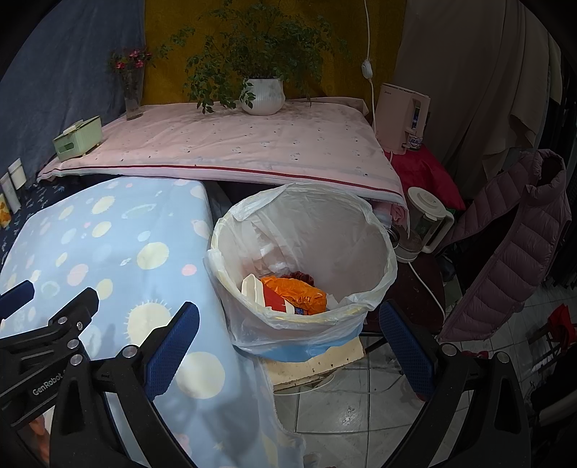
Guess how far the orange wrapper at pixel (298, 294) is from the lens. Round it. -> 39 centimetres
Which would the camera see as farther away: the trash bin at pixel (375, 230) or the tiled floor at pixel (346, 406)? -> the tiled floor
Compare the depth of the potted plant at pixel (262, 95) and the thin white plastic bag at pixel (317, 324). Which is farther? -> the potted plant
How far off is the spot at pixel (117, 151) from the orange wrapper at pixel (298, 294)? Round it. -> 60 centimetres
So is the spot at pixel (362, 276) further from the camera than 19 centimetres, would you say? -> yes
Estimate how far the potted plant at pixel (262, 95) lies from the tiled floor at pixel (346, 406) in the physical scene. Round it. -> 121 centimetres
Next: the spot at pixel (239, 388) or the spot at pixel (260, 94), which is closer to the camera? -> the spot at pixel (239, 388)
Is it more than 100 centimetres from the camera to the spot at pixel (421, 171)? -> no
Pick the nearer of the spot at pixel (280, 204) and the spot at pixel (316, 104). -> the spot at pixel (280, 204)
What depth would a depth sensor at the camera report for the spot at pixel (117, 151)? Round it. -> 44 centimetres
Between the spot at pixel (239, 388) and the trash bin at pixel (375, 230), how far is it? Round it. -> 28 centimetres
